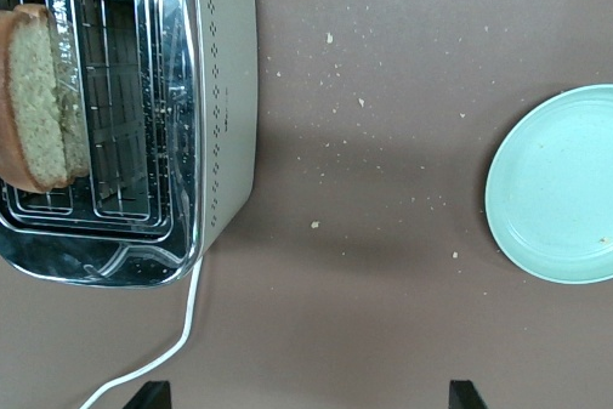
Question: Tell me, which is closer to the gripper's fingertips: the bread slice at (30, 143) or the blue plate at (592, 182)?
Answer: The bread slice

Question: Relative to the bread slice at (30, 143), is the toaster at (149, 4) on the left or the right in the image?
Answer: Right

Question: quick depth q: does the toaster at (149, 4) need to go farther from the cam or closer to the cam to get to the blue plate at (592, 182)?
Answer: Farther

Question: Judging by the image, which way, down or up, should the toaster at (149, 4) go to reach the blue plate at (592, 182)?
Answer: Down

